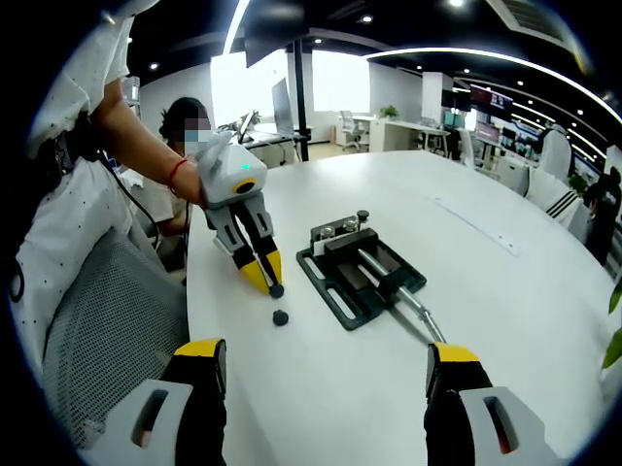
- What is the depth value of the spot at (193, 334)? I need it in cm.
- about 20.9 cm
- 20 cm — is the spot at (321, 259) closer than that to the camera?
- no
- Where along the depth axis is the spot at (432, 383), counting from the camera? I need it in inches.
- about 3.6 in
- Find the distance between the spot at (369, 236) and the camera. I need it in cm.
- about 28.7 cm
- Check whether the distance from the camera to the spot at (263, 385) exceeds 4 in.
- yes
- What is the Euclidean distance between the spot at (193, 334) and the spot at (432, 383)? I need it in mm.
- about 262 mm
